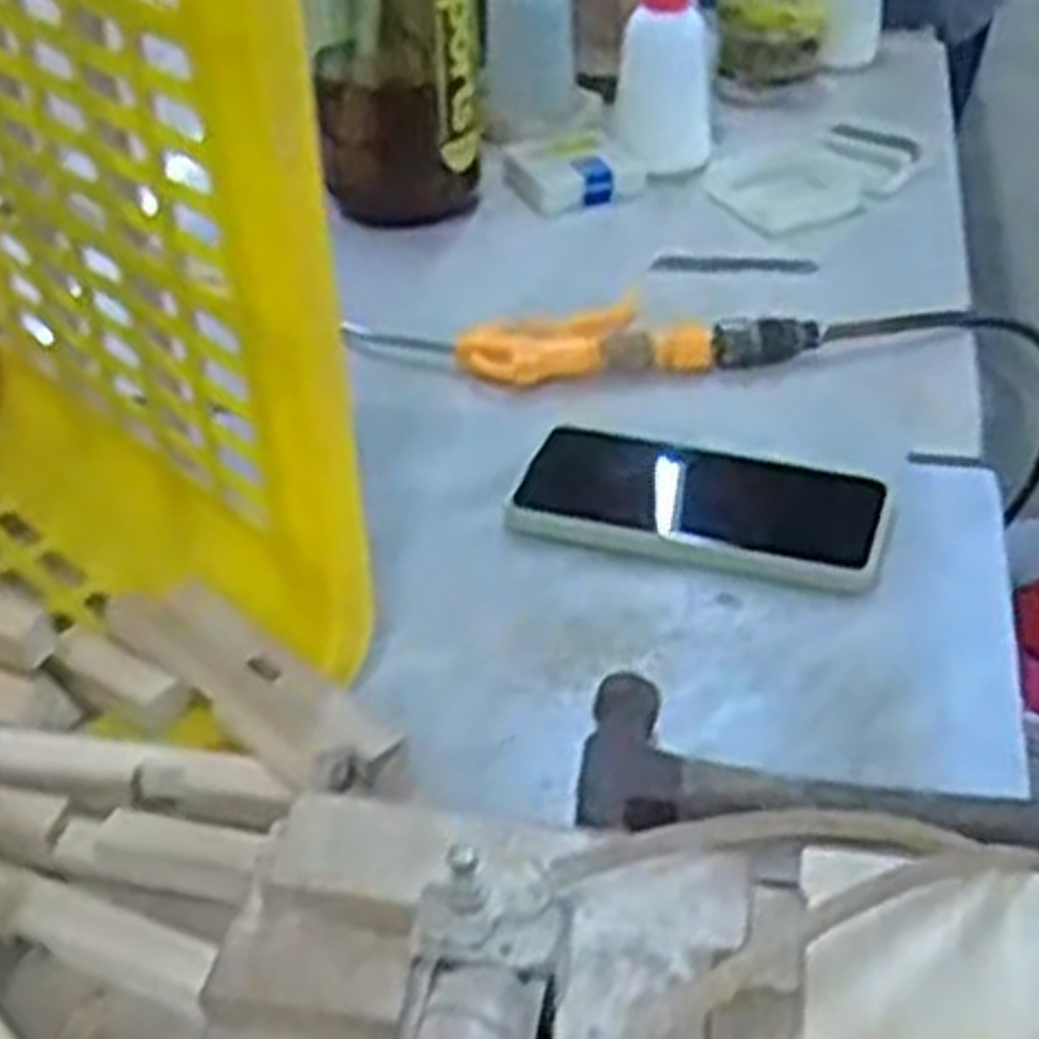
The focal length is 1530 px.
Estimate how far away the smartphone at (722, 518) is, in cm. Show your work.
Edges: (519, 479), (885, 543)
Physical size across the line of sight ≈ 17.1 cm
Apparent size = √((885 - 519)² + (543 - 479)²) = 372 px
Depth = focal length · physical size / apparent size = 1530 · 17.1 / 372 = 70.3 cm
